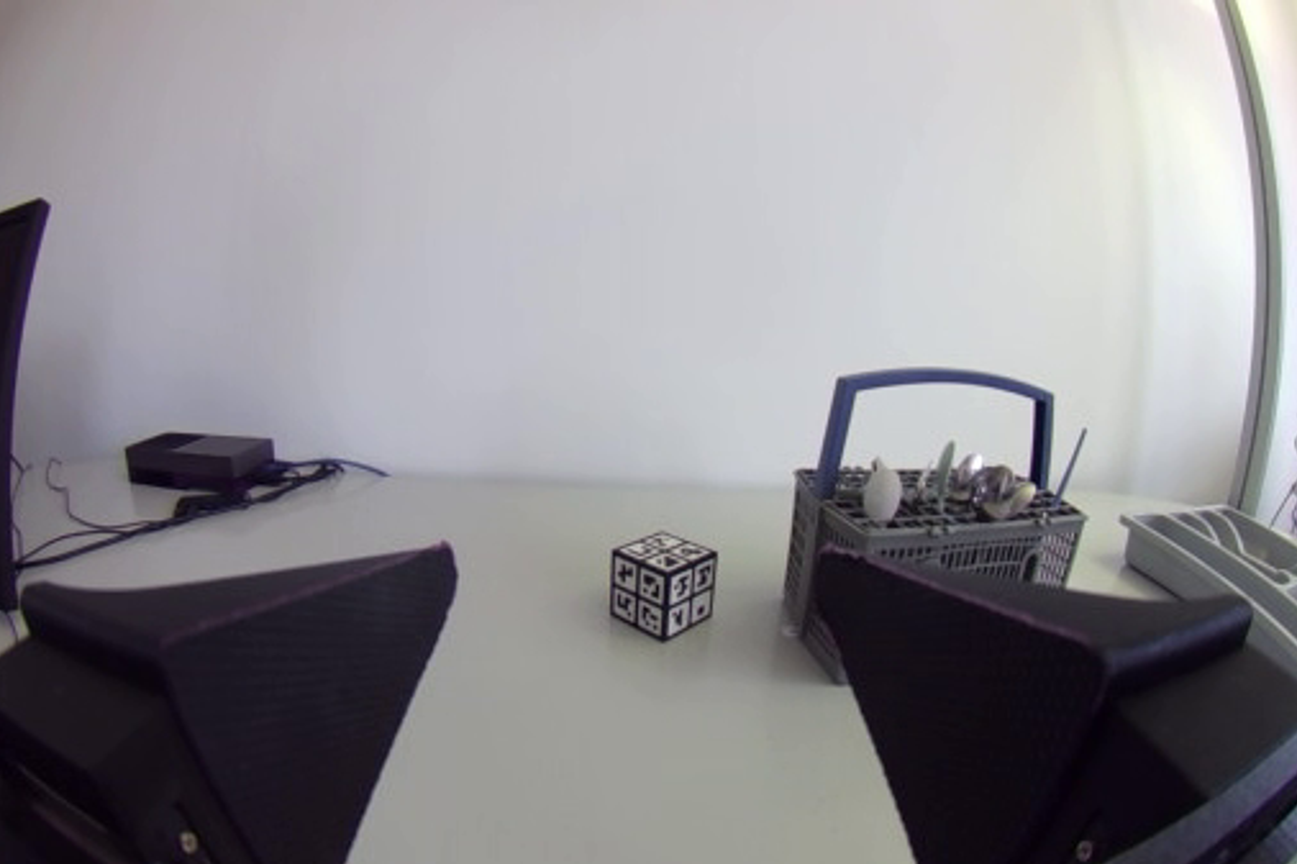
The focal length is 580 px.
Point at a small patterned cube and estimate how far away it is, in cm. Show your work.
Position in the image: (665, 567)
Edge pixels: (610, 580), (712, 592)
Span in the image = sqrt((712 - 610)^2 + (592 - 580)^2) = 103 px
Physical span ≈ 8.2 cm
Depth = focal length * physical span / span in the image = 580 * 8.2 / 103 = 46.2 cm
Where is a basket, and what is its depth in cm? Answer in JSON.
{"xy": [1016, 549], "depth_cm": 34.8}
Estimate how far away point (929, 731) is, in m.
0.07
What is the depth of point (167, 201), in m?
0.72
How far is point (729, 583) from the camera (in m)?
0.52
